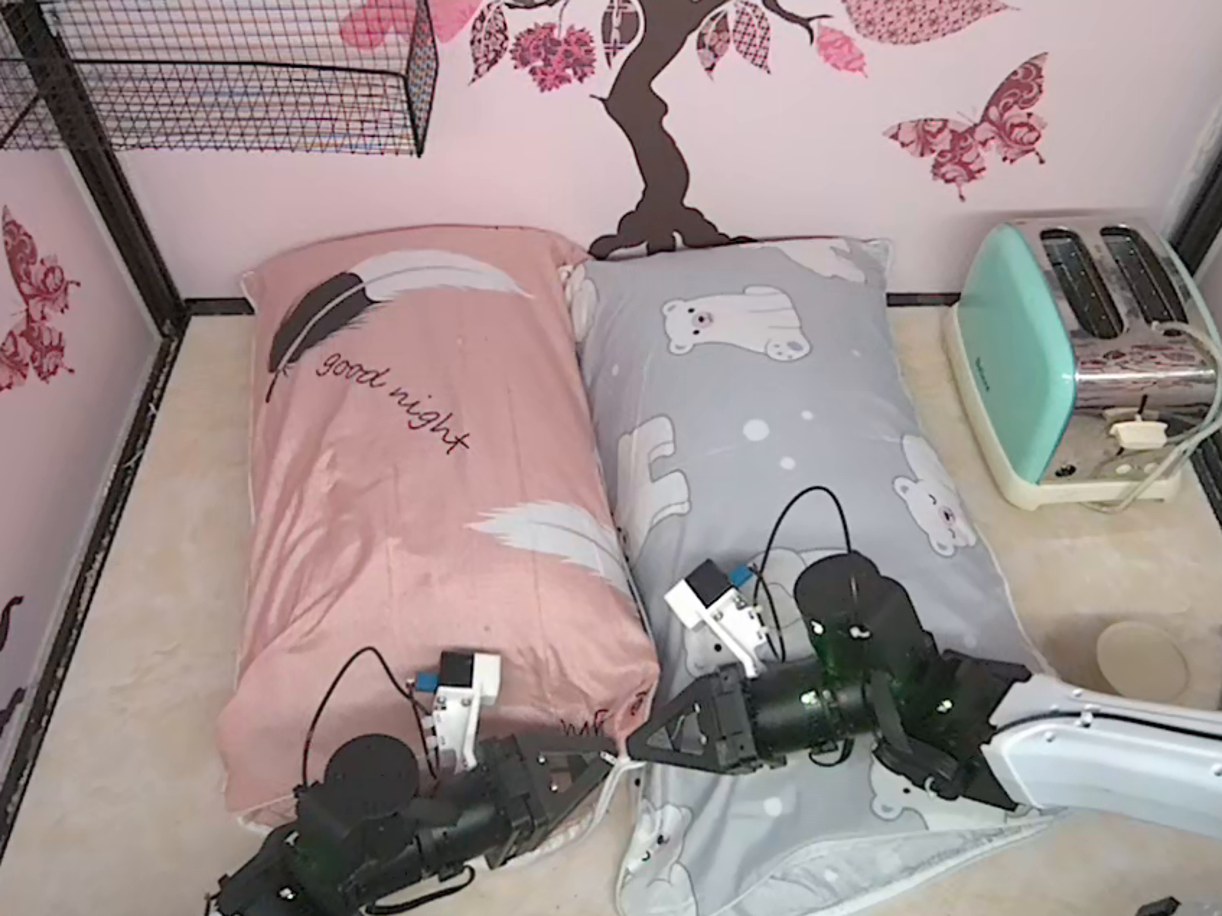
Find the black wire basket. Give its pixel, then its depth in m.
(220, 49), 0.978 m
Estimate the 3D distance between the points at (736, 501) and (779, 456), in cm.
5.3
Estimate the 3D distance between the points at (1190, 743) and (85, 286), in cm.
106.4
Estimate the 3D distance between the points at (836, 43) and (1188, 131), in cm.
42.4
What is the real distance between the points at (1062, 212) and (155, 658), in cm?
107.1
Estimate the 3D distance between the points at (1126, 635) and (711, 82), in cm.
65.4
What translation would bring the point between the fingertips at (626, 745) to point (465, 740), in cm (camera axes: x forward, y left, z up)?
-1.8, 11.4, 0.9
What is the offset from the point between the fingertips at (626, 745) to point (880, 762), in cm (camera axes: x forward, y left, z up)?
-10.3, -15.8, 2.3
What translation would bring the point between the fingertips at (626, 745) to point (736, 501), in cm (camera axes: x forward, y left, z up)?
13.7, -9.4, 16.2
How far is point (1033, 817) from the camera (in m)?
0.835
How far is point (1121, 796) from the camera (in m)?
0.554
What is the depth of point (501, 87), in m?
1.067
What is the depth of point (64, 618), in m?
1.032
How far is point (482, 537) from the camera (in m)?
0.860
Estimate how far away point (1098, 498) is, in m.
1.037
